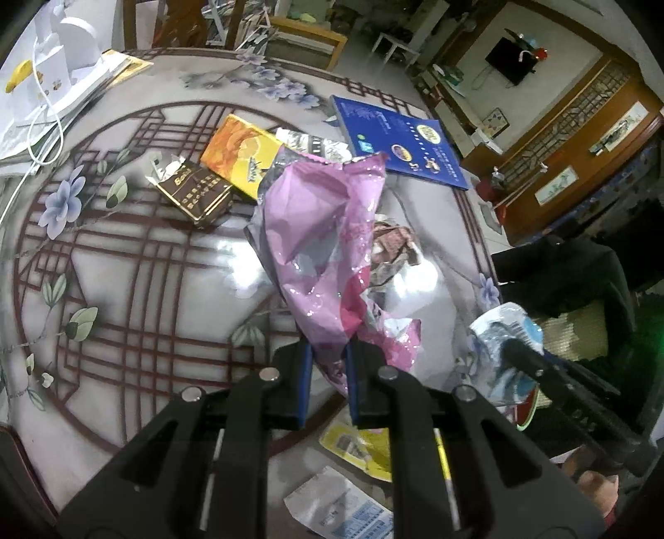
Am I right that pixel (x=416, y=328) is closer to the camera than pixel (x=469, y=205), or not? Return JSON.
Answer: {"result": true}
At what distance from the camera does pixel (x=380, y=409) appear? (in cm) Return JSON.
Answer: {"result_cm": 6.4}
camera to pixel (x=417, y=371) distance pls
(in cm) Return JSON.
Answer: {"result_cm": 23.0}
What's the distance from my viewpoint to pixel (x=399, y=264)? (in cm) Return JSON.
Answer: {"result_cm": 21.0}
